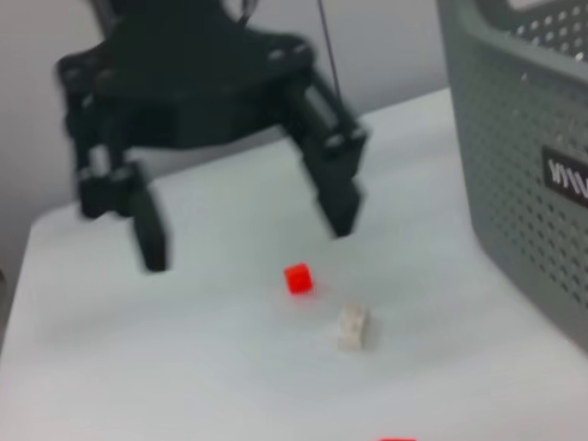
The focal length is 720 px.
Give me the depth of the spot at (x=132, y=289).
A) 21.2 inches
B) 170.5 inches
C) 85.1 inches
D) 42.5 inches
A
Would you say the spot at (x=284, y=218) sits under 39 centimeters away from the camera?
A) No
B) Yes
A
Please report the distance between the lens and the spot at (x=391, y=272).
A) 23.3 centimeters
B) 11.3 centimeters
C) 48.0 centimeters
C
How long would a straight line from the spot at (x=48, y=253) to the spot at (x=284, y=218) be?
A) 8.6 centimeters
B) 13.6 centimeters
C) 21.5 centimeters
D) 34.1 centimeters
C
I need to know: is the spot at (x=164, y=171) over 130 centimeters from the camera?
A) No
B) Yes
A
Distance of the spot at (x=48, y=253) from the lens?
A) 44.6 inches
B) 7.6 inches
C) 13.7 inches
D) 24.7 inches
D
